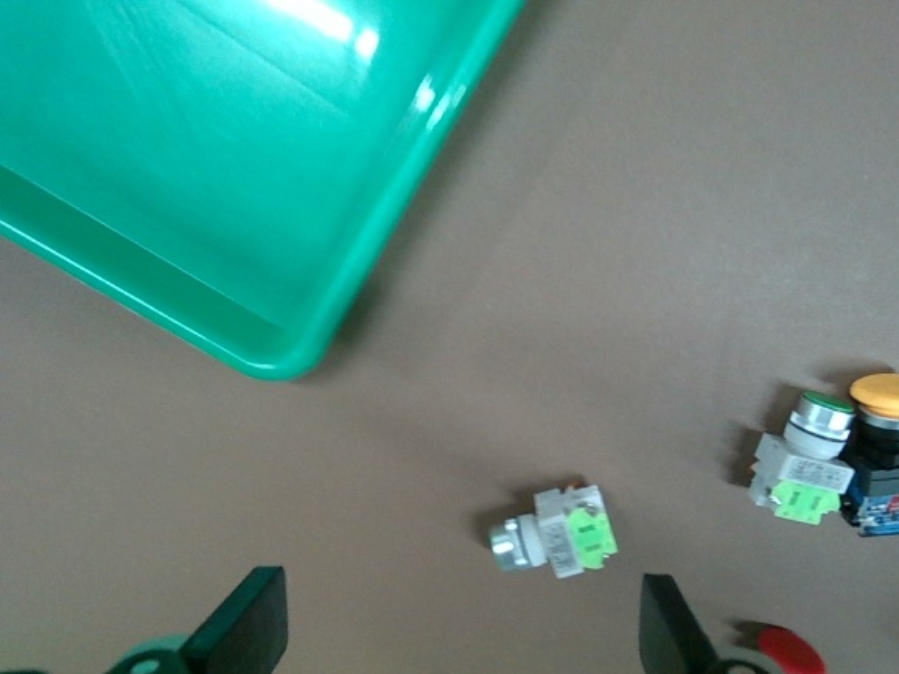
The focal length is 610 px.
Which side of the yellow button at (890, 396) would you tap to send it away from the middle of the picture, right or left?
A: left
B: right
A
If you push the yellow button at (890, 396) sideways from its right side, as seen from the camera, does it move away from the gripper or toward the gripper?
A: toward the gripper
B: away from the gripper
A
